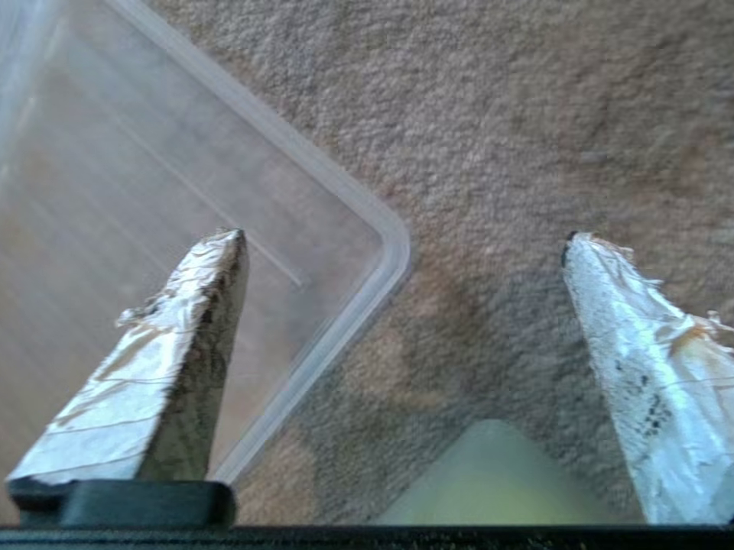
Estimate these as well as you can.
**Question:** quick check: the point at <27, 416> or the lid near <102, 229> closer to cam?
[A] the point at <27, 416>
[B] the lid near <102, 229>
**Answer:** [B]

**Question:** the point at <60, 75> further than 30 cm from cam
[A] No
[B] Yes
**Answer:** [A]

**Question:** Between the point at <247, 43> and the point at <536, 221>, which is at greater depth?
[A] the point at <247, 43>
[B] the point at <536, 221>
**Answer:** [A]

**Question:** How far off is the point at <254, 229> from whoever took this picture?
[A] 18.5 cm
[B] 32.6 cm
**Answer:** [A]

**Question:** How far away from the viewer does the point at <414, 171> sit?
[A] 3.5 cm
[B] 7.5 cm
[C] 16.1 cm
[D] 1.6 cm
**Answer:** [C]

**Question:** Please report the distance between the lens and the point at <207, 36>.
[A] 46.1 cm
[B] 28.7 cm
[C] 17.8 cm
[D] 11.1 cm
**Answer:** [C]

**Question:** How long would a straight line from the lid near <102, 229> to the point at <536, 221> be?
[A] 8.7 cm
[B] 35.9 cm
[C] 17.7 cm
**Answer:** [C]

